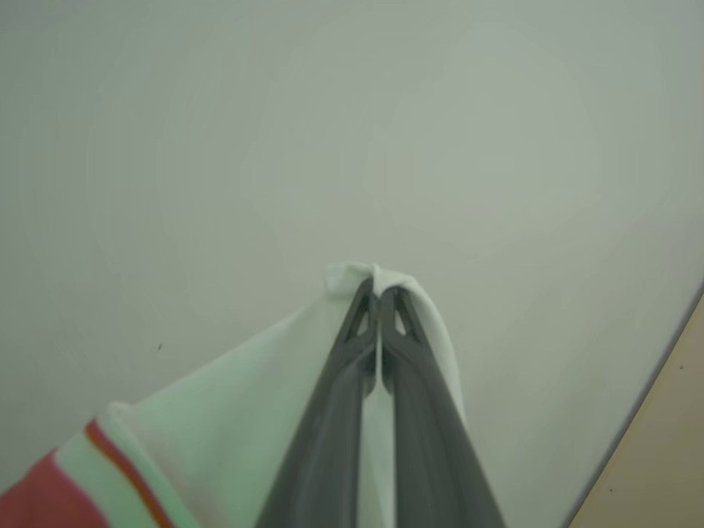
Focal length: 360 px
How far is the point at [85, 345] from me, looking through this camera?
around 16.9 in
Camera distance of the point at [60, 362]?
around 16.6 in
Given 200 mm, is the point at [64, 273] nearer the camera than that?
no
